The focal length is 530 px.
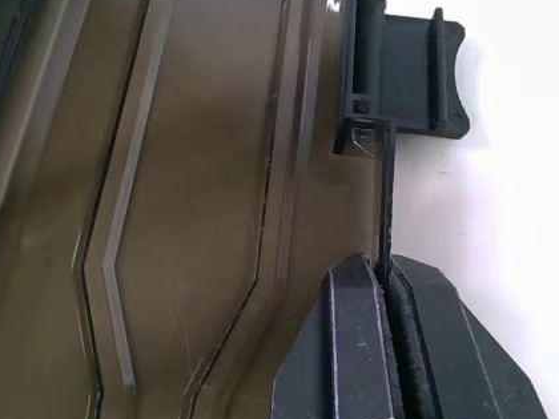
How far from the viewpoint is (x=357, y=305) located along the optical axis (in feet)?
0.236

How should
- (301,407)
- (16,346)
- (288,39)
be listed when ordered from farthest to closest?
(288,39), (16,346), (301,407)

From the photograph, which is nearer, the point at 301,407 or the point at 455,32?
the point at 301,407

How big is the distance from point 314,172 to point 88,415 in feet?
0.214

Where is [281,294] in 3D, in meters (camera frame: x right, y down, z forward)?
(0.000, 0.017, 0.102)

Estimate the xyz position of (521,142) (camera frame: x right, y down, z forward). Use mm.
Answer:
(60, -17, 130)

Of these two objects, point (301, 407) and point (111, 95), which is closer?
point (301, 407)

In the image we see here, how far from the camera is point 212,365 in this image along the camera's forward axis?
93mm

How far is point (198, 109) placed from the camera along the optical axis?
0.396 feet

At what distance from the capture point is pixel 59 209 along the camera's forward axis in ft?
0.355

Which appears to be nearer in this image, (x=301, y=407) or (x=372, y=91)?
(x=301, y=407)

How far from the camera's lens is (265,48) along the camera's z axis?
5.12 inches

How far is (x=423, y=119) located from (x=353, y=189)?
2.1 centimetres

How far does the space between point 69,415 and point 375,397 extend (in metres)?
0.058

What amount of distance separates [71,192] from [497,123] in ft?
0.333

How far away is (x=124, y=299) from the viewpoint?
99 mm

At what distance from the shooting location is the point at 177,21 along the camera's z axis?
0.132 metres

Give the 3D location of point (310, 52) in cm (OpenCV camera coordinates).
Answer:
(0.8, -3.8, 13.1)

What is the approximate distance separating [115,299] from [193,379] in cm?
2.2

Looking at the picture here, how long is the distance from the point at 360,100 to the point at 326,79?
0.084 ft

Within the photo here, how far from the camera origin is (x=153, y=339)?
0.095 m

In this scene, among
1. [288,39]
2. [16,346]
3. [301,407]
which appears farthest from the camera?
[288,39]

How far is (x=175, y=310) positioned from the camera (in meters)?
0.098
